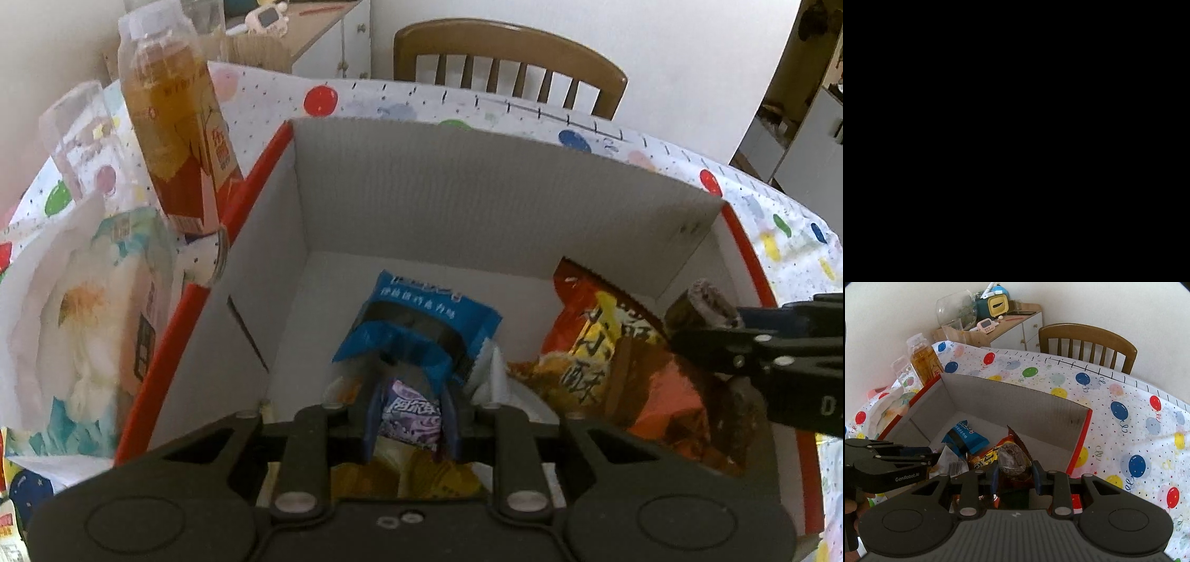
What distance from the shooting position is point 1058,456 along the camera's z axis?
247mm

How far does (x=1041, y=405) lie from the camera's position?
211 millimetres

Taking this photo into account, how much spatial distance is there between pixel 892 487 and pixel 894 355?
2.207 feet

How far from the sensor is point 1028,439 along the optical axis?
27.4cm

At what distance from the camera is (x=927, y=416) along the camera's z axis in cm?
28.0

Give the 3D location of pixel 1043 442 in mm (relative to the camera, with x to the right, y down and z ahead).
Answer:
(46, 28, 266)

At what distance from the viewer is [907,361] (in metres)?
0.32

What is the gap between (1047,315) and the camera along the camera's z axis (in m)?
0.86

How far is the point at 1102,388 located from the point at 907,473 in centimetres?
39.9

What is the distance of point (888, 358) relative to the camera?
48.0cm

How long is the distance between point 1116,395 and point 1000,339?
19.53 inches

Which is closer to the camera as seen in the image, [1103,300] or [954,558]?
[954,558]

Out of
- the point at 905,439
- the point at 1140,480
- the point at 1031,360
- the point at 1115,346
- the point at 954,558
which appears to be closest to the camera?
the point at 954,558

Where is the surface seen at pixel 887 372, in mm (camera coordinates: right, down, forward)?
(-546, -228, 500)

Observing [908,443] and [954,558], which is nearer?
[954,558]

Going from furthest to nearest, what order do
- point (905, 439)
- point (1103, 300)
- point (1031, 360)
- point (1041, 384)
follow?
point (1103, 300) → point (1031, 360) → point (1041, 384) → point (905, 439)

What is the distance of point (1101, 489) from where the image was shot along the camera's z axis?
0.243ft

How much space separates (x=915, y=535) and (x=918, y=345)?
37.9 cm

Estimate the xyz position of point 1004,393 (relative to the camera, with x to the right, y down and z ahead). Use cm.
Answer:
(-1.7, -4.7, 23.3)

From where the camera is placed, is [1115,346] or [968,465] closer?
[968,465]

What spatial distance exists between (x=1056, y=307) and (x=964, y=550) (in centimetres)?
110.9

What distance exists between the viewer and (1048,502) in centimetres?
20.9

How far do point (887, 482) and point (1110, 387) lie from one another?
17.32 inches
